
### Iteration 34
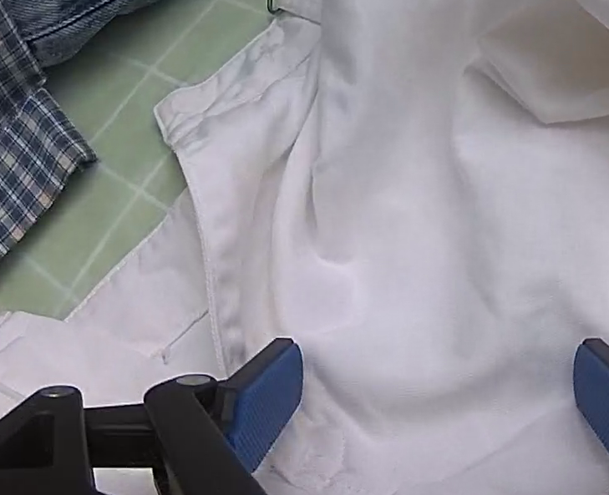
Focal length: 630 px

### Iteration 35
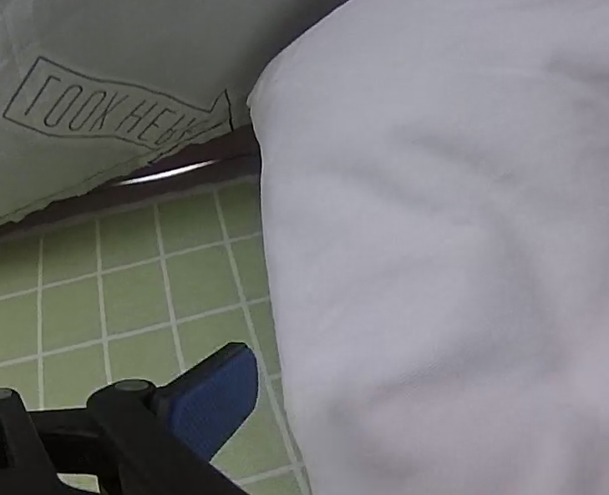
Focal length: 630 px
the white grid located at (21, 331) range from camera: 32 centimeters
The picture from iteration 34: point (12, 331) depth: 21 centimeters
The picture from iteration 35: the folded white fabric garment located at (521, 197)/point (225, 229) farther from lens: point (225, 229)
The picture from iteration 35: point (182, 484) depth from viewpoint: 8 centimeters
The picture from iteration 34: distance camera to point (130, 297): 21 centimeters
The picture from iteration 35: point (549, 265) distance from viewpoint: 18 centimeters
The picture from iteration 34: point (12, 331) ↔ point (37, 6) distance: 13 centimeters
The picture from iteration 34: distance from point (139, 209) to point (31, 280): 5 centimeters
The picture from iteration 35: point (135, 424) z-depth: 9 centimeters
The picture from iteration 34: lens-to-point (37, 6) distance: 23 centimeters
